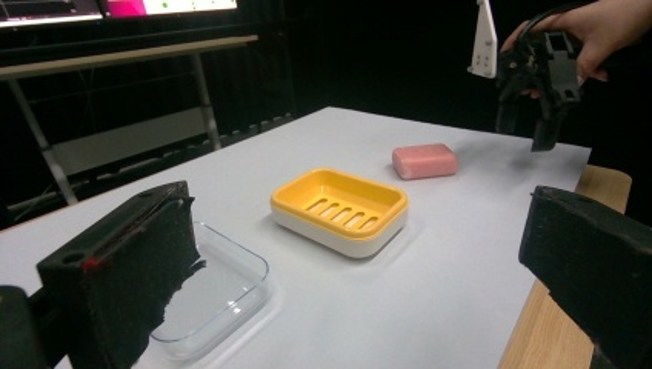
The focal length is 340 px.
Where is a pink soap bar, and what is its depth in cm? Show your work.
Position in the image: (426, 160)
Opposite edges: (394, 164), (455, 158)
Apparent size = √((455 - 394)² + (164 - 158)²) = 61 px
True size ≈ 7.8 cm
Depth = focal length × true size / apparent size = 340 × 7.8 / 61 = 43.5 cm
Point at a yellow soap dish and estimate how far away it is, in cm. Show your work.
Position in the image: (335, 206)
Opposite edges: (274, 192), (399, 230)
Apparent size = √((399 - 274)² + (230 - 192)²) = 131 px
True size ≈ 13.7 cm
Depth = focal length × true size / apparent size = 340 × 13.7 / 131 = 35.6 cm
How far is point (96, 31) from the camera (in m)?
1.812
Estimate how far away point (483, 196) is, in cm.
39.6
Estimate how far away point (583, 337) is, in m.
0.226
